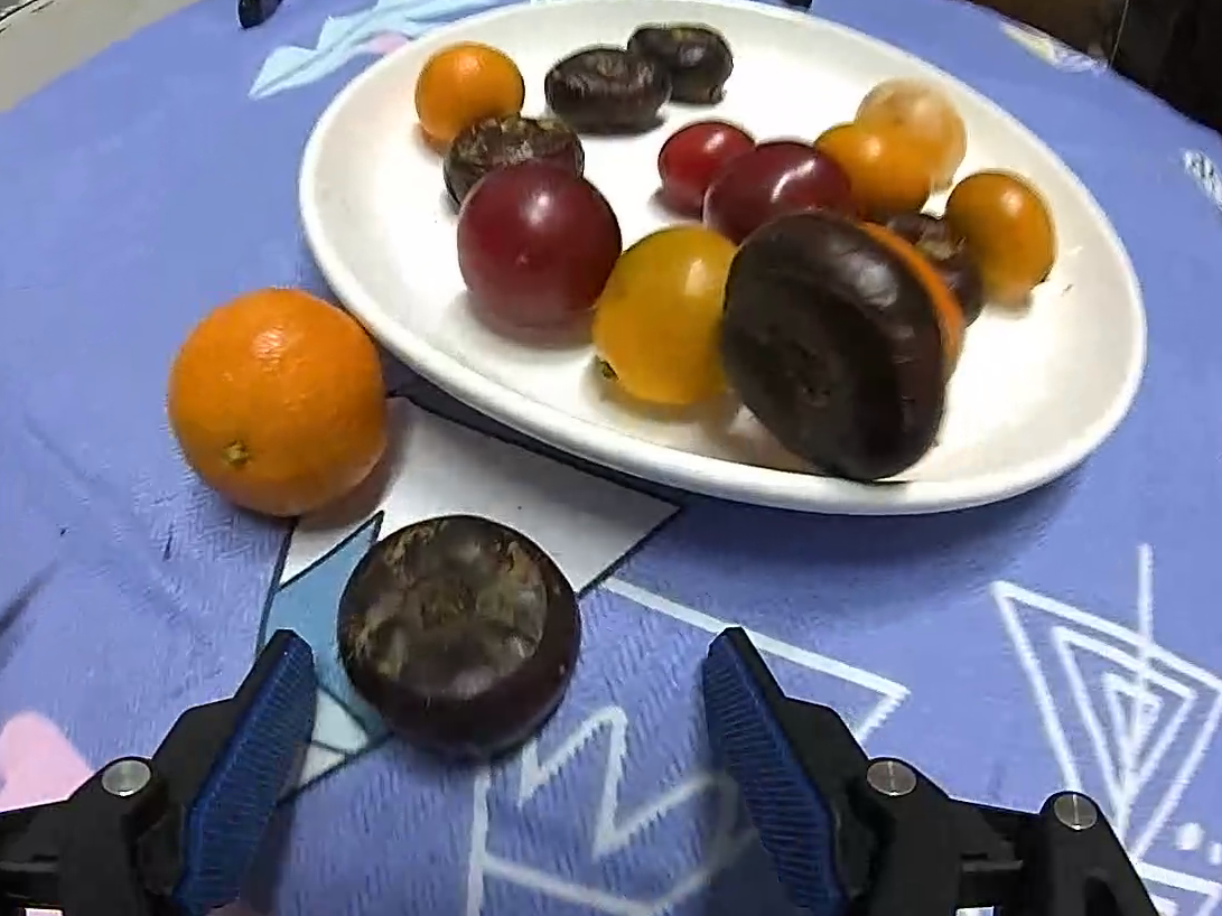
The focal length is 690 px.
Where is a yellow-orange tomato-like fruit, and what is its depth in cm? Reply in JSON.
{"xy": [665, 326], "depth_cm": 12.8}
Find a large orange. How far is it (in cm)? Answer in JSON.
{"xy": [278, 401], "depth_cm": 11.8}
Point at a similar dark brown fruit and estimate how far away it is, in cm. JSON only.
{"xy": [839, 344], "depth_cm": 9.4}
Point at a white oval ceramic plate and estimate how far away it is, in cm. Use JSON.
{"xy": [1057, 417], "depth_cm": 12.3}
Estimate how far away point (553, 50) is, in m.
0.242
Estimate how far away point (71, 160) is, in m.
0.276
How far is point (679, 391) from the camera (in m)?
0.134
